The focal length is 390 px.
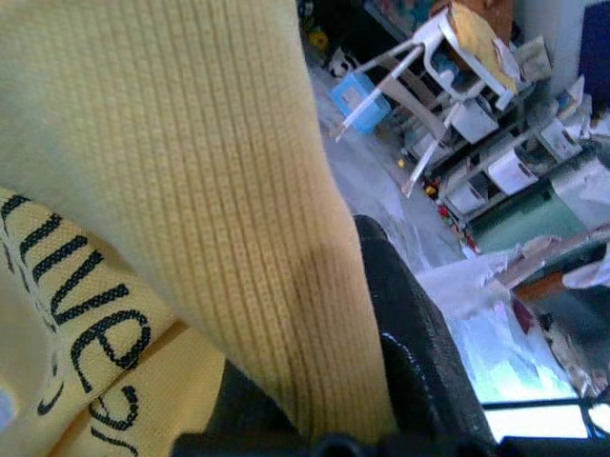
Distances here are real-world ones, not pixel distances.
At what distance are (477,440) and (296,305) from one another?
0.117 feet

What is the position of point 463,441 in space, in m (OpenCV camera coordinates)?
(0.025, 0.034, 0.061)

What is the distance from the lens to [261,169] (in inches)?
2.33

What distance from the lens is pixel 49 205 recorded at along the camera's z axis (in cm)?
7.8

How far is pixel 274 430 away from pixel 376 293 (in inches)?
1.11

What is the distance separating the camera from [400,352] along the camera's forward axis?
0.064m

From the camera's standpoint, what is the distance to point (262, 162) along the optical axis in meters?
0.059

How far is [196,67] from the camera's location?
0.058m

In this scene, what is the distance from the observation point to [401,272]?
0.233ft

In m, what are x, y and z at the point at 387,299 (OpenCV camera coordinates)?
(0.015, 0.013, 0.068)

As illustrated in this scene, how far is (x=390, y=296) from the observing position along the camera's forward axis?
6.8 centimetres

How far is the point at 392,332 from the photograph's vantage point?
0.211 ft

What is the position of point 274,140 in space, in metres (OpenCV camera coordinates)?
(-0.005, -0.013, 0.060)

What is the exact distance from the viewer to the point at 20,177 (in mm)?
78
